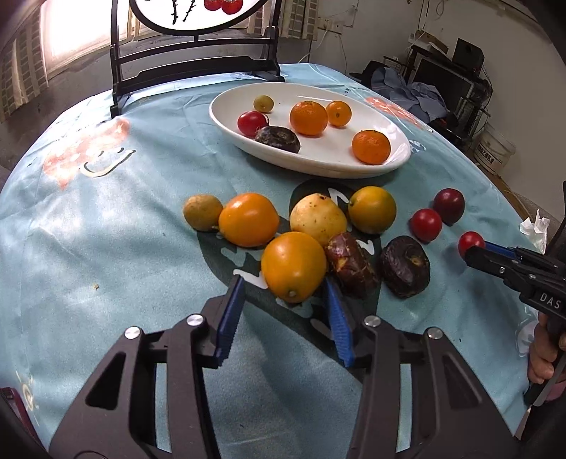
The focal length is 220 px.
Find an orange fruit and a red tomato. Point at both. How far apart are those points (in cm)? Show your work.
Orange fruit: pixel (248, 220), depth ≈ 13.3 cm
Red tomato: pixel (425, 224), depth ≈ 16.1 cm
Offset across the image ≈ 14.6 cm
Depth offset = 16.1 − 13.3 = 2.8 cm
Total distance = √(offset across the image² + depth offset²) = √(14.6² + 2.8²) = 14.9 cm
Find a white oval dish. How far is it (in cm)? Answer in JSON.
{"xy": [230, 102], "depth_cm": 25.4}
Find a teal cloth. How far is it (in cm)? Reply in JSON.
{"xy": [103, 255], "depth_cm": 12.0}
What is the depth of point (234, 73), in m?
0.46
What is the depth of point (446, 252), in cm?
16.6
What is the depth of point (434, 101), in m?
0.82
